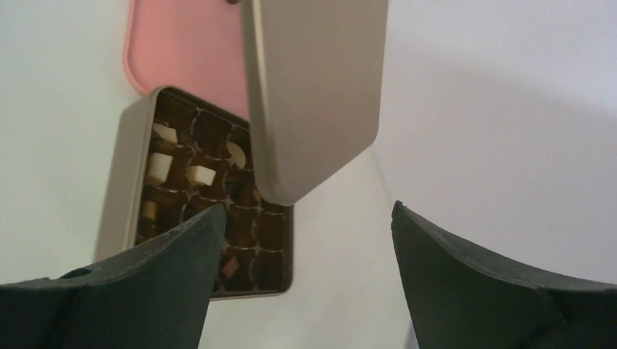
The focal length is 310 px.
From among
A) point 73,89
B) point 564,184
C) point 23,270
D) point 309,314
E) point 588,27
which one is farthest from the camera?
point 564,184

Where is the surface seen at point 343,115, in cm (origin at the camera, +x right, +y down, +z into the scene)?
(2.4, -4.4, 23.4)

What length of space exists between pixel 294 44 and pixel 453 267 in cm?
12.9

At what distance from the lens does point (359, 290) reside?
0.58 meters

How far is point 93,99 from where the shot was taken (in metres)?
0.28

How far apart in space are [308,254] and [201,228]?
0.38m

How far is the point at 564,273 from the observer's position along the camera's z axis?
65.5 centimetres

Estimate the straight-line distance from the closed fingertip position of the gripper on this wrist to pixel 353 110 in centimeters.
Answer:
12.4

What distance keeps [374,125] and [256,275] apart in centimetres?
19.6

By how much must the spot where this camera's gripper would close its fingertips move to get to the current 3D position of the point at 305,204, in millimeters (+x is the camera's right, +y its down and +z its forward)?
(-7, 30, 348)

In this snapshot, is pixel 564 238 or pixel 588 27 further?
pixel 564 238

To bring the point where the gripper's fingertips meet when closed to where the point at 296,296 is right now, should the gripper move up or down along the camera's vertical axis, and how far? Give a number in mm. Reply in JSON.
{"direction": "down", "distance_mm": 153}

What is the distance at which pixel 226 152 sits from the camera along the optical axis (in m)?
0.33

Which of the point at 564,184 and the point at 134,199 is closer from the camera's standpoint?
the point at 134,199

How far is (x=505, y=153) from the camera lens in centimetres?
61.7

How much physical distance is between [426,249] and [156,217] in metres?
0.24

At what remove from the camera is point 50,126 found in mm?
246

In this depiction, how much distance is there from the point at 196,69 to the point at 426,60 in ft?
1.48

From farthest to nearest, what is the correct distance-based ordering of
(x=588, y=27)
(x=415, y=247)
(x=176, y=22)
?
1. (x=588, y=27)
2. (x=176, y=22)
3. (x=415, y=247)

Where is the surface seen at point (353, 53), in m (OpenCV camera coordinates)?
(0.031, -0.089, 0.230)

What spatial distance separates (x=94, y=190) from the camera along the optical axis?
26.3cm

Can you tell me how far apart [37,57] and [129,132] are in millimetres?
86

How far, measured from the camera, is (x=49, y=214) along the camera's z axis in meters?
0.23

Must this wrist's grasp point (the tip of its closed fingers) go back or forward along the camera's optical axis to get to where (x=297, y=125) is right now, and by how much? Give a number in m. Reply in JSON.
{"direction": "forward", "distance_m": 0.027}

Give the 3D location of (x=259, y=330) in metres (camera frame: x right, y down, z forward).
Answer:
(-0.062, 0.187, 0.374)

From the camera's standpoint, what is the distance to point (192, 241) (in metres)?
0.10

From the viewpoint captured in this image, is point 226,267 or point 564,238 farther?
point 564,238
